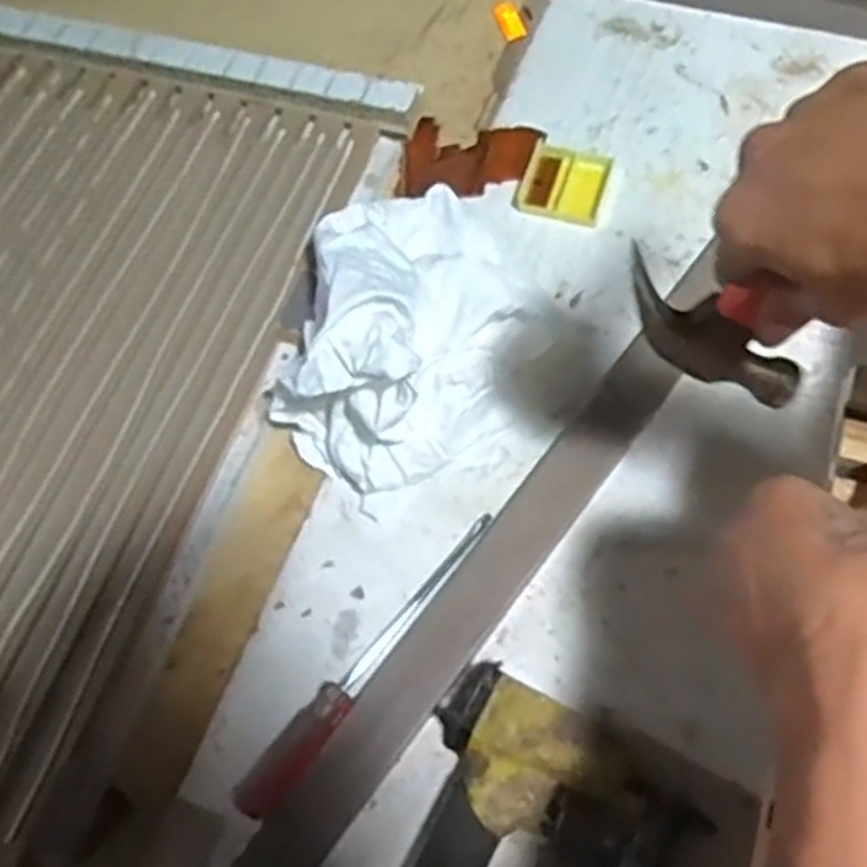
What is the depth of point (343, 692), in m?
0.524
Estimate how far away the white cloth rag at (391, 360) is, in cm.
57.8
